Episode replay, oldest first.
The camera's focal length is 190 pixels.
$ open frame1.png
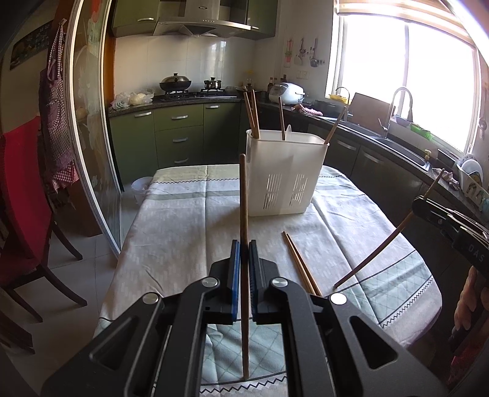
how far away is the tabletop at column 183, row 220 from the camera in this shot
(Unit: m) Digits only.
0.35
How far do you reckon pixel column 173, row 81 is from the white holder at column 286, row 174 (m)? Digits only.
1.68
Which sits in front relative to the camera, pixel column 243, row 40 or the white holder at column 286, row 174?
white holder at column 286, row 174
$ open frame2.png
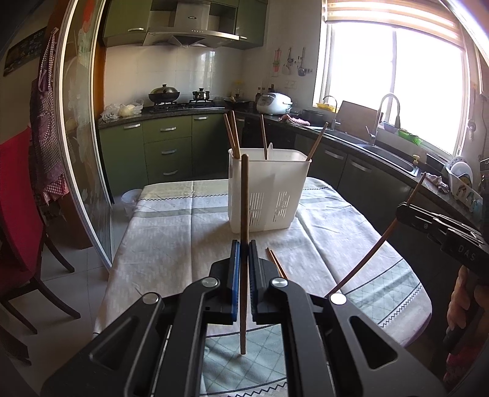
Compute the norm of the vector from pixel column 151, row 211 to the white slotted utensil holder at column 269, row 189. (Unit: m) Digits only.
0.28
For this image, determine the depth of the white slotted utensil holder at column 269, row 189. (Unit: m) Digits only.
0.33
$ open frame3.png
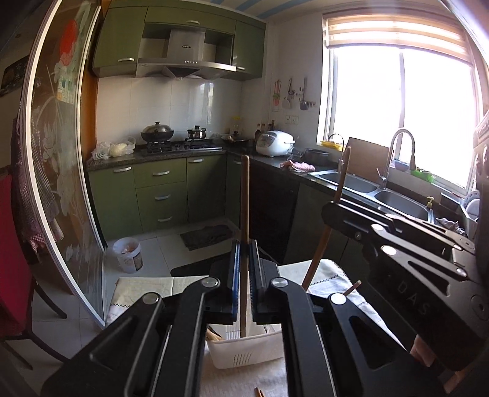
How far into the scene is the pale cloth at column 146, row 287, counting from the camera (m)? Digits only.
0.37
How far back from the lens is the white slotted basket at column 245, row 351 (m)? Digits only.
0.18
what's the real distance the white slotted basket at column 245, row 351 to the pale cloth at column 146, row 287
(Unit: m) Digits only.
0.30
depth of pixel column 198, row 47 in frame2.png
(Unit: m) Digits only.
1.63
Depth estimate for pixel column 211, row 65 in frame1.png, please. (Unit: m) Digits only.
1.79
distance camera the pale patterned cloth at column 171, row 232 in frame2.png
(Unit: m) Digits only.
0.36
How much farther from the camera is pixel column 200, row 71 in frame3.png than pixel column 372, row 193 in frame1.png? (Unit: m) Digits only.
0.66
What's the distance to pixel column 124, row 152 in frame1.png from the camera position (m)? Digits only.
1.40
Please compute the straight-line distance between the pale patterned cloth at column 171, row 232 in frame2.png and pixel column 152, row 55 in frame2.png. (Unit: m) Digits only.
2.13
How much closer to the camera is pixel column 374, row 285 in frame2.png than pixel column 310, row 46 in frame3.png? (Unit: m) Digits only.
0.99
